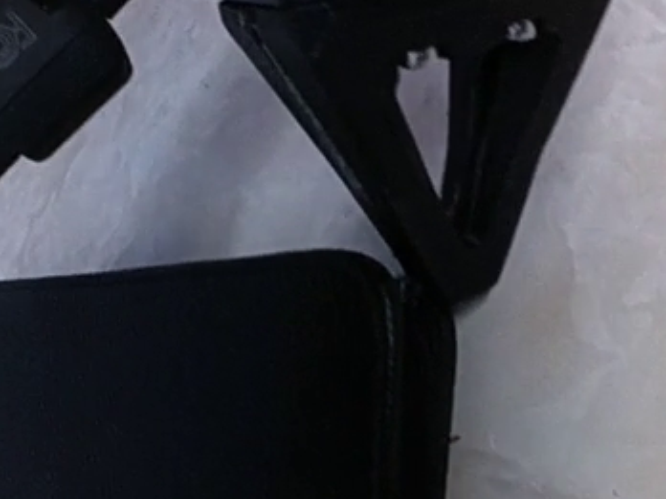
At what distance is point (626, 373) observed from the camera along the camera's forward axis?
135 millimetres

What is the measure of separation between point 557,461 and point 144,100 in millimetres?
231

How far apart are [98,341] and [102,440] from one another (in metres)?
0.028

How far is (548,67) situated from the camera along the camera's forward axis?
12.1cm

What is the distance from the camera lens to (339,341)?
13.7cm

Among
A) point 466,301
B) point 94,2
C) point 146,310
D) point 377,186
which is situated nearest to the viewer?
point 94,2

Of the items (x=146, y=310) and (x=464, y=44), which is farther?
(x=146, y=310)

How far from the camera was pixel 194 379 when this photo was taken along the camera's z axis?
157 millimetres

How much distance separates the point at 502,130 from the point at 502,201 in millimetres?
15

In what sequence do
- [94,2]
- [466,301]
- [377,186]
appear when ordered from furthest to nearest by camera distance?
[466,301] > [377,186] > [94,2]

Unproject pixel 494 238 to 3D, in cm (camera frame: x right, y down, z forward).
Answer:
(3.5, -0.3, 14.4)

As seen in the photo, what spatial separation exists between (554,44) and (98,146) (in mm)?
232

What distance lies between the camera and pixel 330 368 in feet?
0.450

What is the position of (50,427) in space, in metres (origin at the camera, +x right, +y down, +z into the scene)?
(-0.084, 0.053, 0.185)

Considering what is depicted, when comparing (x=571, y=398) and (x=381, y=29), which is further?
(x=571, y=398)

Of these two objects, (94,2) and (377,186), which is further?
(377,186)

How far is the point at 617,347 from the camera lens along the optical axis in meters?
0.139

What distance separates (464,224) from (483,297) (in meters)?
0.026

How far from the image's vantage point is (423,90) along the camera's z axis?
0.198 m

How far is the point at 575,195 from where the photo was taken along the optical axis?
0.518 feet

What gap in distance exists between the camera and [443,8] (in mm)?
101

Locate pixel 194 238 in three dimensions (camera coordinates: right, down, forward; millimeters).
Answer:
(-48, -4, 232)

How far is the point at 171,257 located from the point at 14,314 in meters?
0.059
